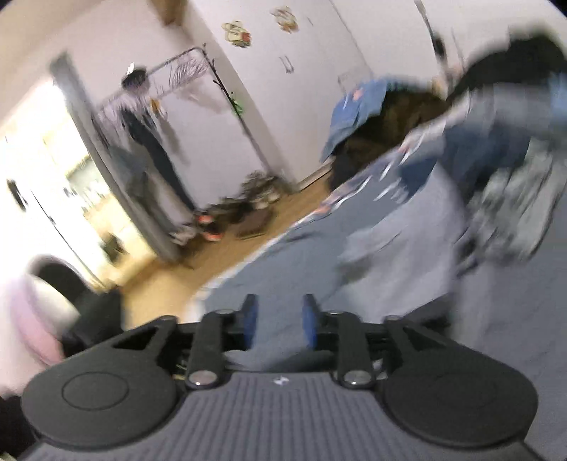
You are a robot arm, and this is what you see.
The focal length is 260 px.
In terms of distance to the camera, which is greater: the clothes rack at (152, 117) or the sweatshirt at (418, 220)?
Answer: The clothes rack
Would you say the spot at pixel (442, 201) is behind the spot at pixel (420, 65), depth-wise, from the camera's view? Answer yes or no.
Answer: No
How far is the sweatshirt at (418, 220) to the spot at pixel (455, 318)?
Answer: Approximately 0.15 meters
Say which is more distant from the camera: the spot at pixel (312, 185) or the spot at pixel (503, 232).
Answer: The spot at pixel (312, 185)
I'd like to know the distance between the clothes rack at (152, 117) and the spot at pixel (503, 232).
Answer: Approximately 2.24 meters
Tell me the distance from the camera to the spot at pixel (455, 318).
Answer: Approximately 0.28 meters
